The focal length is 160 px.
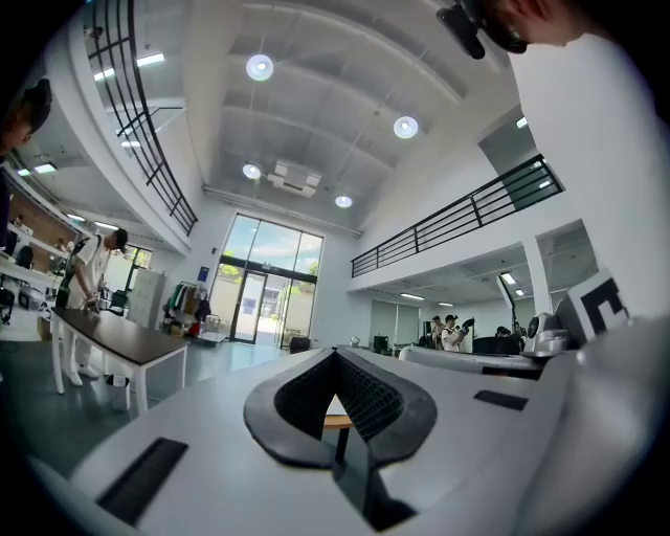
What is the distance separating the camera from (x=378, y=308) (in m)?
5.909

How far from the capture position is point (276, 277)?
4880mm

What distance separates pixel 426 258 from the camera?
2.818m

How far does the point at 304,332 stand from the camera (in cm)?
481.2

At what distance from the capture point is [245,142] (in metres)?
3.447

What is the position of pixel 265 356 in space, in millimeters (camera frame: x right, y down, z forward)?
(-1590, 2020, 3384)

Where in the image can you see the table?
[338,423]

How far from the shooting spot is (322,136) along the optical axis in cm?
329.9

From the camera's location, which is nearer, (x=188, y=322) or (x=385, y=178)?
(x=188, y=322)

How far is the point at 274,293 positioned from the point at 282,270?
30.32 inches

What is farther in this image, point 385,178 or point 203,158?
point 385,178

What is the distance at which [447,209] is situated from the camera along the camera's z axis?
8.523 ft

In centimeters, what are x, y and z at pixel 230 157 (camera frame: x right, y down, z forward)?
(-314.5, -359.4, 380.1)

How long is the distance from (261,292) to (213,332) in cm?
178.7

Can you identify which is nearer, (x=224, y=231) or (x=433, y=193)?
(x=433, y=193)

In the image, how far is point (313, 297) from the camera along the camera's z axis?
203.81 inches

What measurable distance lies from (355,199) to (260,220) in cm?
344.8

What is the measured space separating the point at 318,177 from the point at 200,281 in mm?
4369
